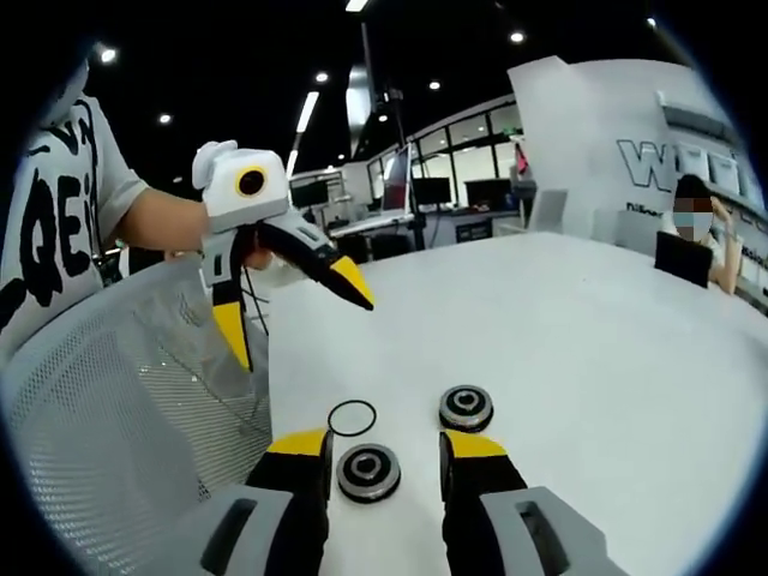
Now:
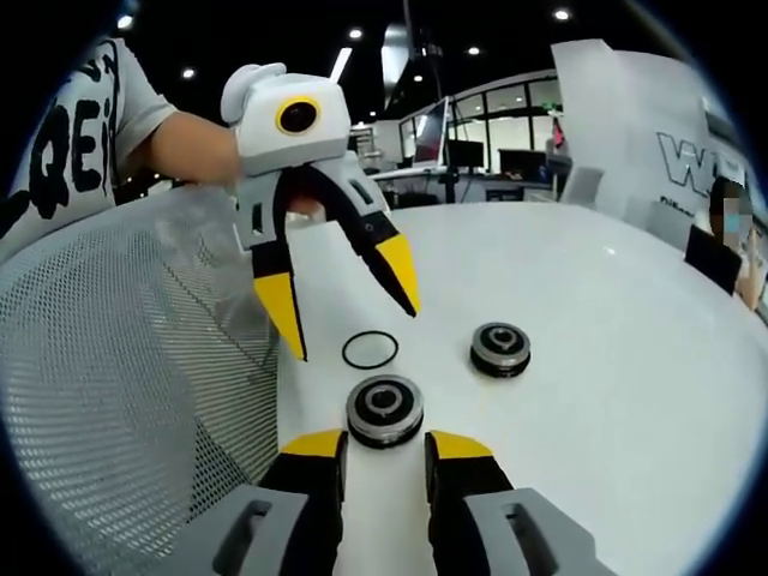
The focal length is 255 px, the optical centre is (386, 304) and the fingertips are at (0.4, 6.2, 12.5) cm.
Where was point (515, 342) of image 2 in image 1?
[477, 403]
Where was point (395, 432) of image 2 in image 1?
[378, 491]
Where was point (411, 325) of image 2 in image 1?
[385, 390]
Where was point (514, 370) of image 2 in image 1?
[478, 427]
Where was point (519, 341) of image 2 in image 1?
[481, 401]
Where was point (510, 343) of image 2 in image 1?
[473, 405]
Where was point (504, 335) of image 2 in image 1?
[467, 398]
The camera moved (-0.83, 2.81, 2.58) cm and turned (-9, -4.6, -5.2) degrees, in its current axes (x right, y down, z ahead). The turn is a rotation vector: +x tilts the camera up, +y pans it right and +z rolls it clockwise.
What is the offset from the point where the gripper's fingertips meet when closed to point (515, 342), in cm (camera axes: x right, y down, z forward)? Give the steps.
Same point in image 1: (477, 403)
Lens distortion: too large to triangulate
Estimated depth ~ 15.5 cm
Right of the camera ~ 8.7 cm
Down from the camera ~ 2.6 cm
Offset = (right, down, depth) - fingertips = (8.7, 2.6, 15.5) - (0.4, 6.2, 12.5) = (8.3, -3.6, 3.0) cm
Between the fingers? no
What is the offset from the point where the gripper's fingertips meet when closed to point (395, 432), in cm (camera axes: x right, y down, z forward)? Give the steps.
Same point in image 1: (378, 491)
Lens distortion: too large to triangulate
Estimated depth ~ 11.4 cm
Right of the camera ~ 0.4 cm
Down from the camera ~ 6.3 cm
Offset = (right, down, depth) - fingertips = (0.4, 6.3, 11.4) - (0.4, 6.2, 12.5) = (0.0, 0.1, -1.1) cm
Between the fingers? yes
